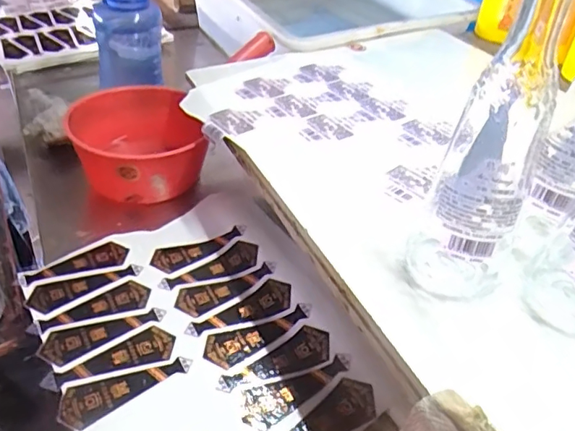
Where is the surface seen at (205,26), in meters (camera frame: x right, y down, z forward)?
(-0.191, -0.436, 1.152)

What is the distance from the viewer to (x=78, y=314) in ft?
1.494

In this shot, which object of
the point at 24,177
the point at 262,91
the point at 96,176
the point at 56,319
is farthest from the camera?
the point at 24,177

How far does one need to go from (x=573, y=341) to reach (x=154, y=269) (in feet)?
1.204

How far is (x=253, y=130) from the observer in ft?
1.752

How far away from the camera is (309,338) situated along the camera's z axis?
462 mm

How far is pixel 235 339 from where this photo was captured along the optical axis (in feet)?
1.505

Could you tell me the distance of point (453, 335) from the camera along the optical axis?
34.7cm

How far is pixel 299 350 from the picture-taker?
1.498 feet

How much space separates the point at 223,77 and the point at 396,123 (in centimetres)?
22.4

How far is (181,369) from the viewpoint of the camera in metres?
0.427

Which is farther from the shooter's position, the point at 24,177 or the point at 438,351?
the point at 24,177

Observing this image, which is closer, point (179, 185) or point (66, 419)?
point (66, 419)

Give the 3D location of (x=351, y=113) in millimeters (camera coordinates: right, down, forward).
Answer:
(70, -115, 571)

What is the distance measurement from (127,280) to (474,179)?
0.340m

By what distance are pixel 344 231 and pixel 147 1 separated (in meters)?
0.455

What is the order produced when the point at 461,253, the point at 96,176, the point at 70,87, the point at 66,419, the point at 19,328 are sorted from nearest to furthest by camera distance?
the point at 461,253, the point at 66,419, the point at 19,328, the point at 96,176, the point at 70,87

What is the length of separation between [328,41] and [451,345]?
1.649 ft

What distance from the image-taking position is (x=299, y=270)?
506 millimetres

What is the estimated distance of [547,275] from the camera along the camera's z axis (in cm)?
37.7

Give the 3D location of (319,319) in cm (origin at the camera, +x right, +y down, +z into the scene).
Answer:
(2.9, 9.6, 47.1)

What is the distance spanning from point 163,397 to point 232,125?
0.280 m

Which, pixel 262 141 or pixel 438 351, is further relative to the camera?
pixel 262 141
